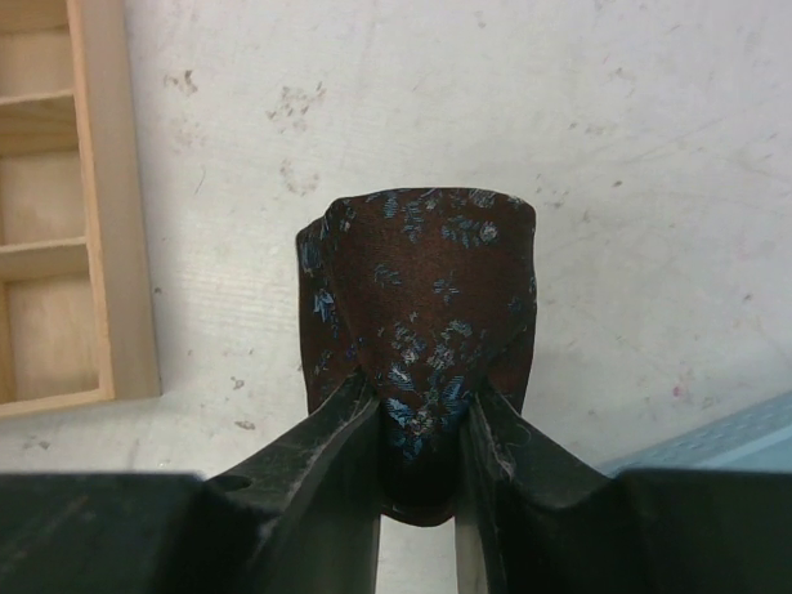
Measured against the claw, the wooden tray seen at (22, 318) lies left.
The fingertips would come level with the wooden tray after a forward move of 12 cm.
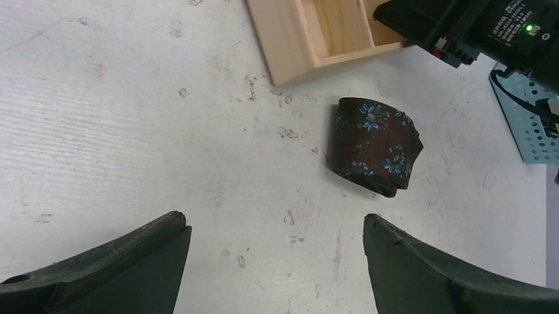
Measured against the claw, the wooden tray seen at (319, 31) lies right.
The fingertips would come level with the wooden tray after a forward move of 24 cm.
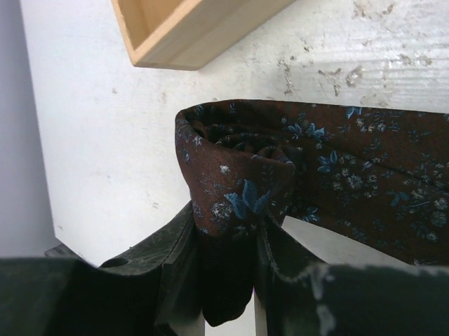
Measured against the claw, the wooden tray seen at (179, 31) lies left.
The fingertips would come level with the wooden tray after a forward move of 8 cm.
